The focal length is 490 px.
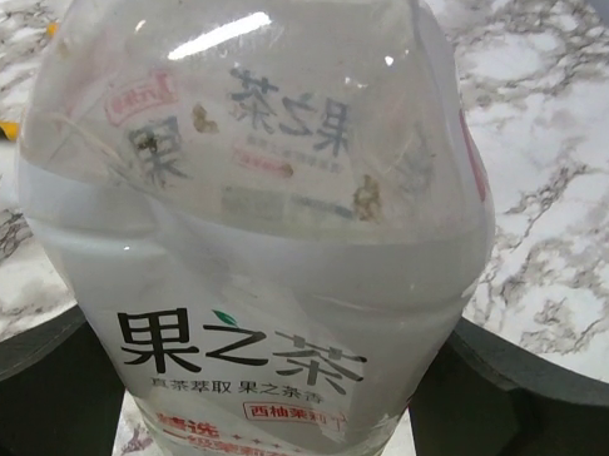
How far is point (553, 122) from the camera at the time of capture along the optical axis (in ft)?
1.526

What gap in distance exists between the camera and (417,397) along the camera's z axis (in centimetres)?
11.4

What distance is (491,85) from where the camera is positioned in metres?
0.468

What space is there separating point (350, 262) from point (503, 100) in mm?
453

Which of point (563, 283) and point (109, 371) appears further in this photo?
point (563, 283)

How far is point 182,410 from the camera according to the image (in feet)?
0.371

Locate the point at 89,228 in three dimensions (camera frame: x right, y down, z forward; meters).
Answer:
(-0.033, 0.000, 0.074)

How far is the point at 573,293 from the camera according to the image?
0.402m

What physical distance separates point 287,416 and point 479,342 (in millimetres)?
44

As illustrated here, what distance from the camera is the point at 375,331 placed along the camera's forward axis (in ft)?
0.249

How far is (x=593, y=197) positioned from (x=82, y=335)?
18.08 inches

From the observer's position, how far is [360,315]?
0.239 ft

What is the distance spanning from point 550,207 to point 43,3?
1.546 ft

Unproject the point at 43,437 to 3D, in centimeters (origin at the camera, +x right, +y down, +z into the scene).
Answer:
(-4.6, 3.7, 8.4)

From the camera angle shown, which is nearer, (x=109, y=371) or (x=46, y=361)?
(x=46, y=361)

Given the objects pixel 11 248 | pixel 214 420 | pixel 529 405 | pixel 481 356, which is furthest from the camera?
pixel 11 248

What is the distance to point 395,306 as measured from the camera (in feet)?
0.235

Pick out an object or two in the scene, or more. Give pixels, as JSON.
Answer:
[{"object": "clear bottle", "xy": [260, 236]}]
